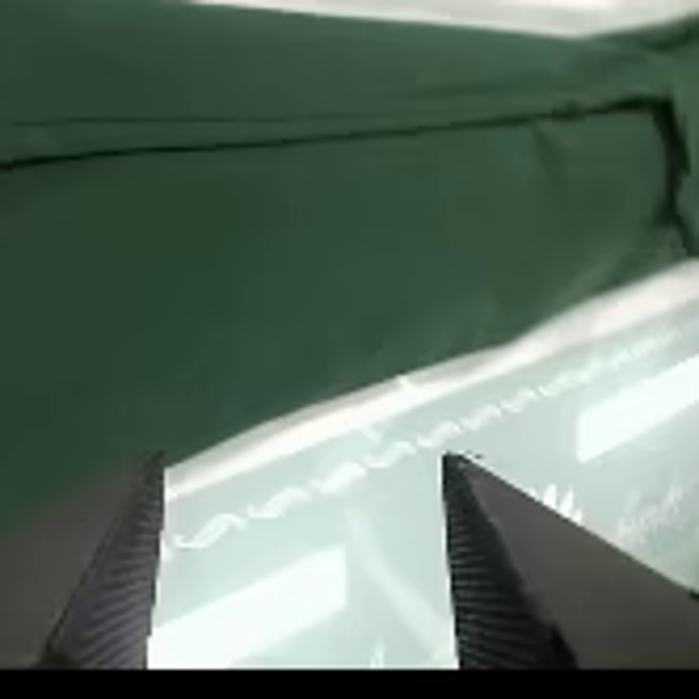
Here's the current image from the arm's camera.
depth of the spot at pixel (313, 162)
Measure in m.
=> 0.377
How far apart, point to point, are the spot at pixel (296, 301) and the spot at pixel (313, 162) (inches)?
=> 2.1
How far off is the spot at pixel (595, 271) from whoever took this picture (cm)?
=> 54.4
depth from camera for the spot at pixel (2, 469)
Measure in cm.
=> 29.9
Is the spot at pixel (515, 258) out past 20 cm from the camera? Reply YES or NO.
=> YES
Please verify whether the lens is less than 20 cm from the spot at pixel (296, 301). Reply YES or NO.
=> NO
